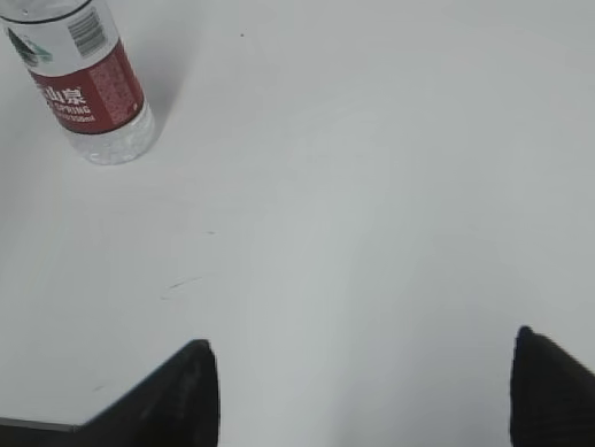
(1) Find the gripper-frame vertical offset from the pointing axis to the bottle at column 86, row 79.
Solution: Up 1.0 inches.
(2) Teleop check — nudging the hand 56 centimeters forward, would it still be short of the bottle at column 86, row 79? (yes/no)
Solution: No.
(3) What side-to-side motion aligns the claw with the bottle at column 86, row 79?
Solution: Left 6.7 inches.
